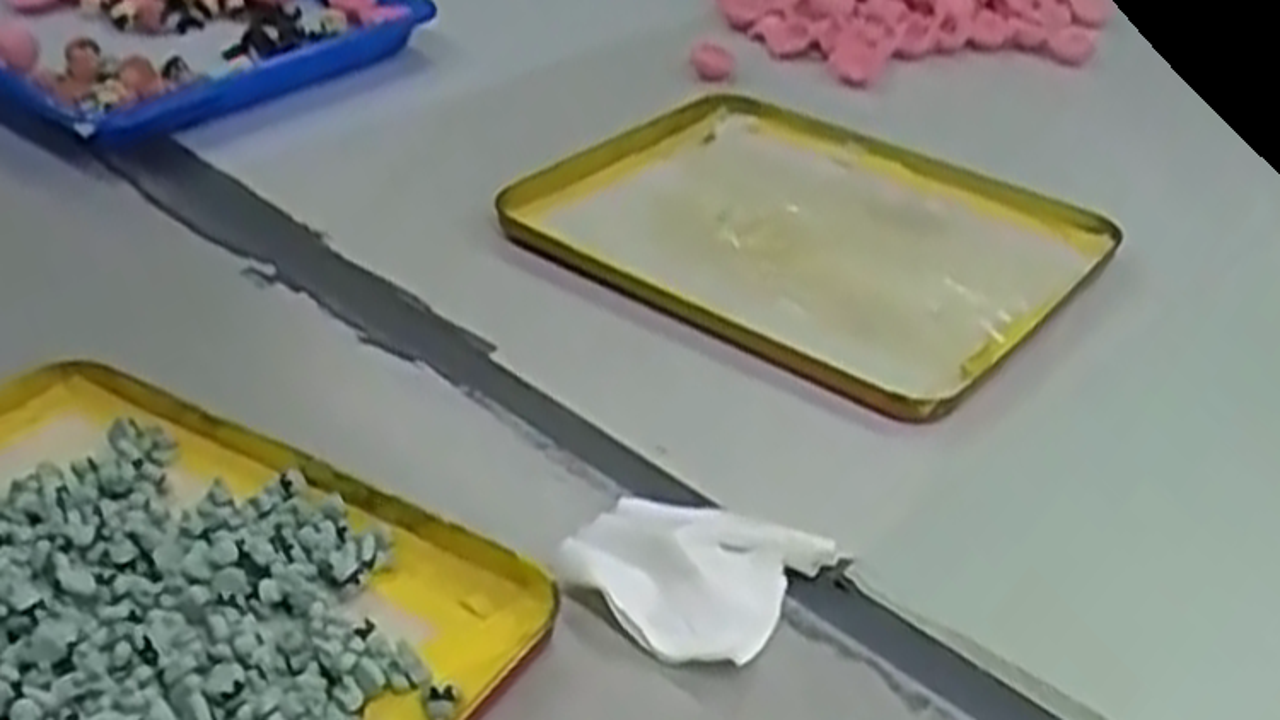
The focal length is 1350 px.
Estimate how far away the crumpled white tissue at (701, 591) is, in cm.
45.2
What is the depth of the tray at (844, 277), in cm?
64.5
